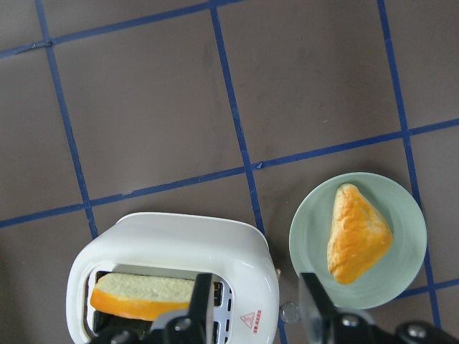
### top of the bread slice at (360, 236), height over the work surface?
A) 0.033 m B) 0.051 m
B)

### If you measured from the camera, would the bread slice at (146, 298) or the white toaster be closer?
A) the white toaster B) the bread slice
B)

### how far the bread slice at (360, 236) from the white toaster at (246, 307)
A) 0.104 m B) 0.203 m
B)

